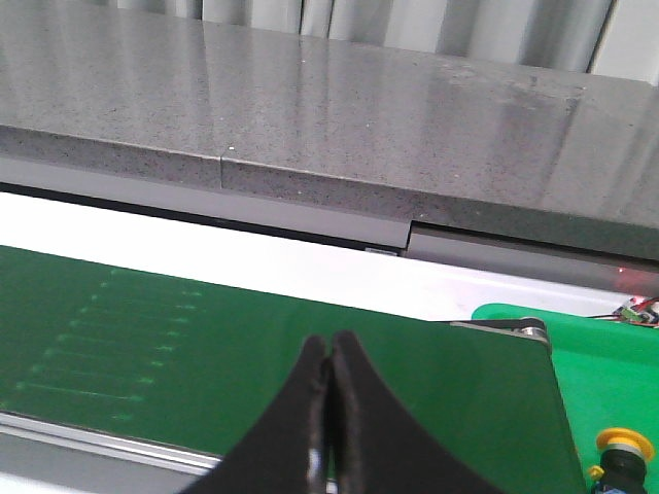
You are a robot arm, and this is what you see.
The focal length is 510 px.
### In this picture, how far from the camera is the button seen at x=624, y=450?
14.7 in, roughly.

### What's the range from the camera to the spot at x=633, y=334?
18.9 in from the camera.

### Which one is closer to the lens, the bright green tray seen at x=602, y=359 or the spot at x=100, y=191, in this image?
That would be the bright green tray seen at x=602, y=359.

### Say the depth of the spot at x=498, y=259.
Around 23.3 in.

